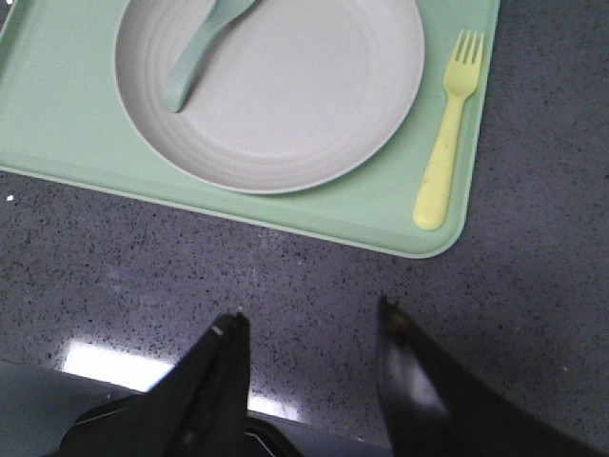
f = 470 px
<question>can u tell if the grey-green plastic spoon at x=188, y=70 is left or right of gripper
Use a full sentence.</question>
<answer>To center on the grey-green plastic spoon at x=188, y=70, the arm must translate left.</answer>
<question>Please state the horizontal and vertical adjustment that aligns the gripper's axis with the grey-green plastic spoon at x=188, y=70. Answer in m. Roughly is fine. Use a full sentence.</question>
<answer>Move the gripper 0.09 m to the left and 0.05 m up.</answer>
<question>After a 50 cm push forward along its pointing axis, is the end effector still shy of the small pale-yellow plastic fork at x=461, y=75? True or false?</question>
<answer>False</answer>
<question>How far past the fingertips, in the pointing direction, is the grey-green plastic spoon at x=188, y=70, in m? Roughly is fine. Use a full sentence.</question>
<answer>Depth-wise, along the approach, the grey-green plastic spoon at x=188, y=70 lies in front of the fingers by 0.27 m.</answer>
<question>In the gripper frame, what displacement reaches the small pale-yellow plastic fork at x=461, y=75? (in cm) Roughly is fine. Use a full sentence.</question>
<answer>Move 12 cm to the right, 5 cm up and 28 cm forward.</answer>
